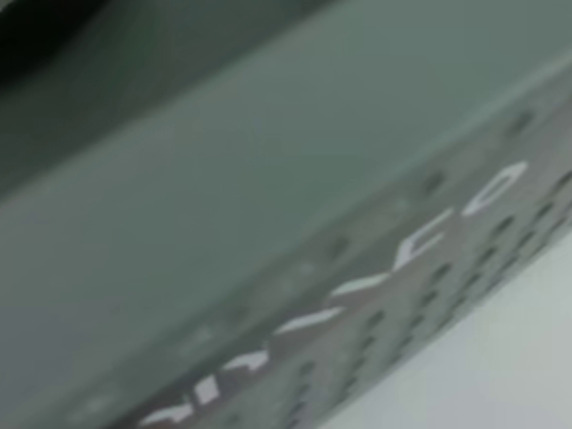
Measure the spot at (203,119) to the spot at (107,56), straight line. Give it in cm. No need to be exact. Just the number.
17
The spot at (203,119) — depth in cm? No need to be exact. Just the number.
7
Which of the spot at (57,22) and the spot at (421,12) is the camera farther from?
spot at (57,22)
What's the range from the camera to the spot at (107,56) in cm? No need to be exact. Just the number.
24
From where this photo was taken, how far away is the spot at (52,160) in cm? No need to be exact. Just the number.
23
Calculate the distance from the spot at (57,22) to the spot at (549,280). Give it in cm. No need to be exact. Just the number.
10
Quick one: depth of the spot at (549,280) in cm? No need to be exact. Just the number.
23
